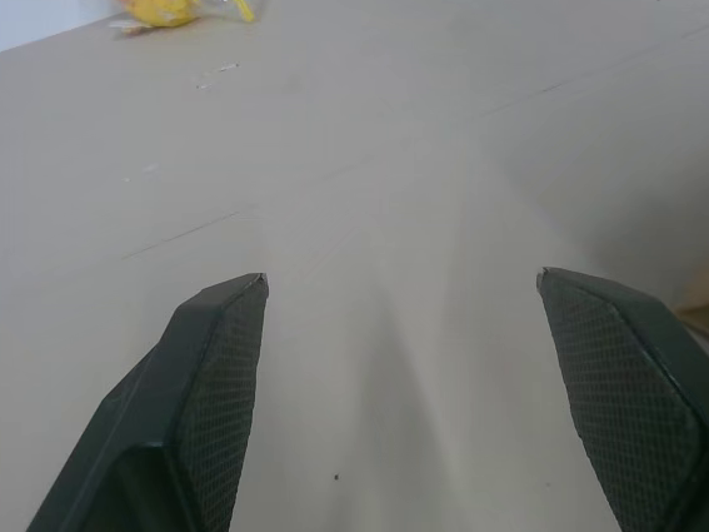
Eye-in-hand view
What is the distance between the camera and the spot at (403, 243)?
A) 410 millimetres
B) 98 millimetres
C) 200 millimetres
D) 48 millimetres
-> C
Taking depth into account, what's the distance between the spot at (403, 243) and the spot at (385, 495)?
A) 98 millimetres
B) 53 millimetres
-> A
Quick sanity check: the spot at (385, 495) more than 55 millimetres out from the camera?
A) Yes
B) No
-> A
Camera distance of the spot at (183, 388)?
A) 30 millimetres
B) 15 millimetres
C) 62 millimetres
-> C
